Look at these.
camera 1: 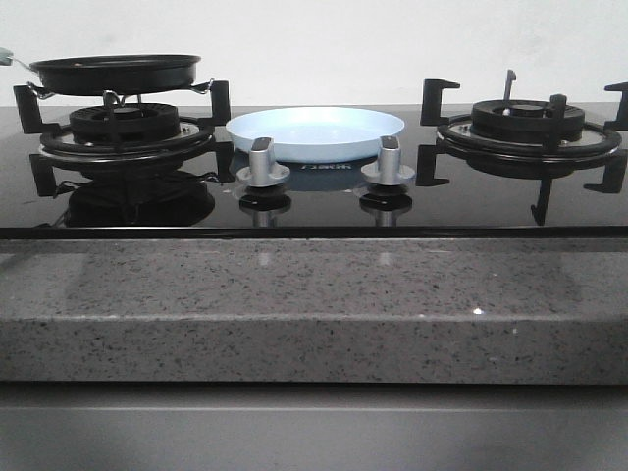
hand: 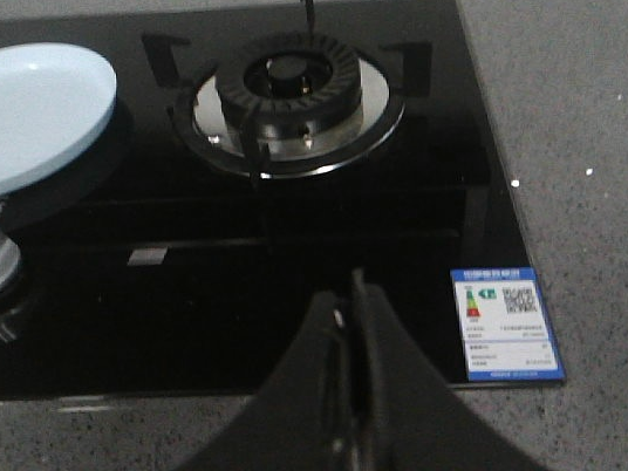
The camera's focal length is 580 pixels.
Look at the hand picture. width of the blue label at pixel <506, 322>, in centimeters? 4.6
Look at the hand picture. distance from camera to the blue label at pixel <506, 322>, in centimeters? 30.7
